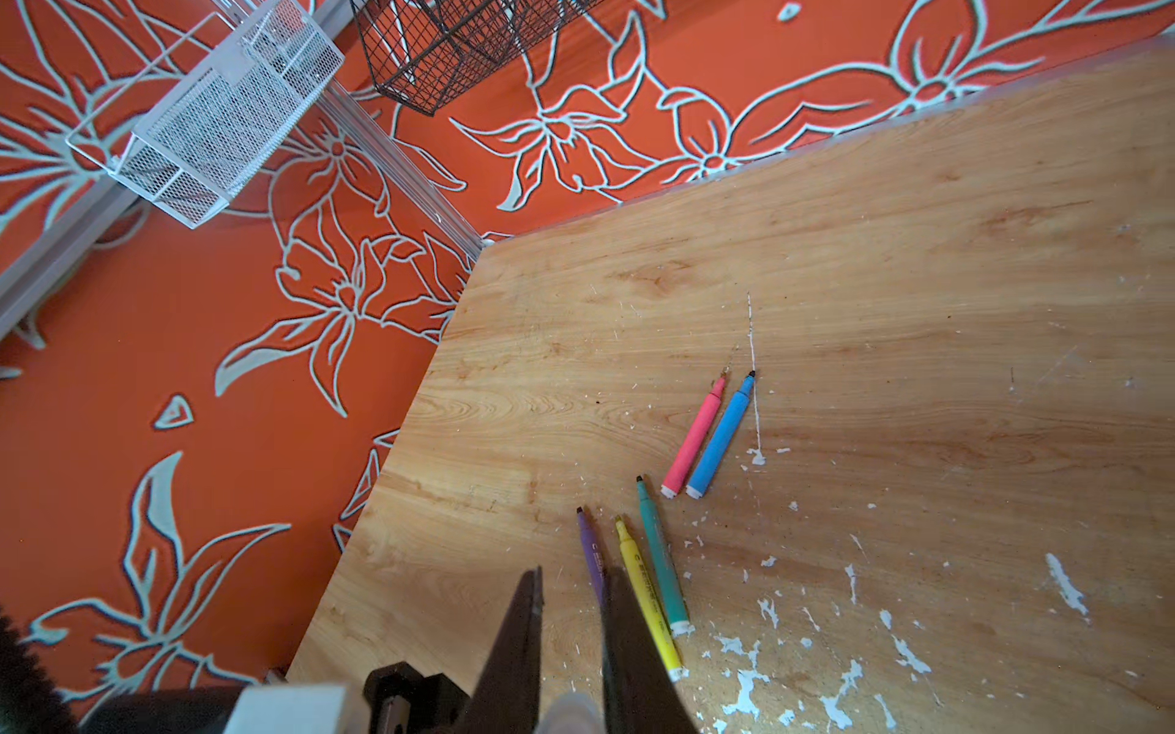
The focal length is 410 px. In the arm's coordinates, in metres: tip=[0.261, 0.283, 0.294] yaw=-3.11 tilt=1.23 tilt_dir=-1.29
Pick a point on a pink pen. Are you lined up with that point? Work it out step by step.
Pink pen: at (693, 432)
Where the gripper would land if it went straight down: (810, 668)
Error right in the picture ≈ -0.039 m
Error up in the picture ≈ 0.169 m
Picture right, in the arm's axes = (cos(yaw), sin(yaw)) = (cos(-3.11), sin(-3.11)) = (-1.000, -0.032)
Picture up, in the arm's axes = (-sin(yaw), cos(yaw)) = (0.032, -1.000)
Move = error right * picture right + error up * picture up = -0.039 * (-1.000, -0.032) + 0.169 * (0.032, -1.000) = (0.044, -0.168) m
New position = tip + move = (0.261, 0.283) + (0.044, -0.168) = (0.305, 0.115) m
Distance to move = sqrt(0.044^2 + (-0.168)^2) = 0.174 m
Lined up (within 0.02 m)? 0.174 >= 0.02, so no
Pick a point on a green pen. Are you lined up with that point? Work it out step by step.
Green pen: at (661, 558)
Where the gripper would land if it went straight down: (810, 668)
Error right in the picture ≈ -0.088 m
Error up in the picture ≈ 0.074 m
Picture right, in the arm's axes = (cos(yaw), sin(yaw)) = (cos(-3.11), sin(-3.11)) = (-1.000, -0.032)
Picture up, in the arm's axes = (-sin(yaw), cos(yaw)) = (0.032, -1.000)
Move = error right * picture right + error up * picture up = -0.088 * (-1.000, -0.032) + 0.074 * (0.032, -1.000) = (0.090, -0.071) m
New position = tip + move = (0.261, 0.283) + (0.090, -0.071) = (0.351, 0.212) m
Distance to move = sqrt(0.090^2 + (-0.071)^2) = 0.115 m
Lined up (within 0.02 m)? 0.115 >= 0.02, so no
